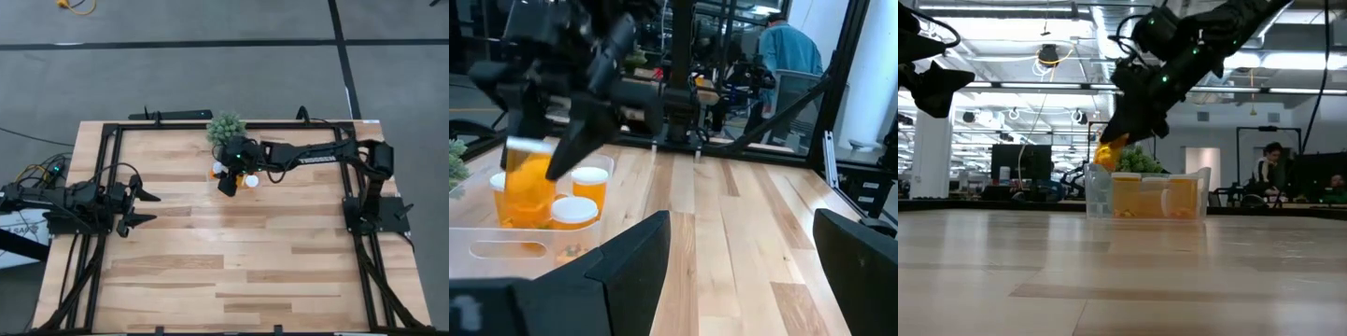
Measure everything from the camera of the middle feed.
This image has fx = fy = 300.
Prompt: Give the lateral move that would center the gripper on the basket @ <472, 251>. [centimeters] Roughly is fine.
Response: 22 cm left

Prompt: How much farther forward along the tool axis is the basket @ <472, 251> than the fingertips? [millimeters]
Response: 116 mm

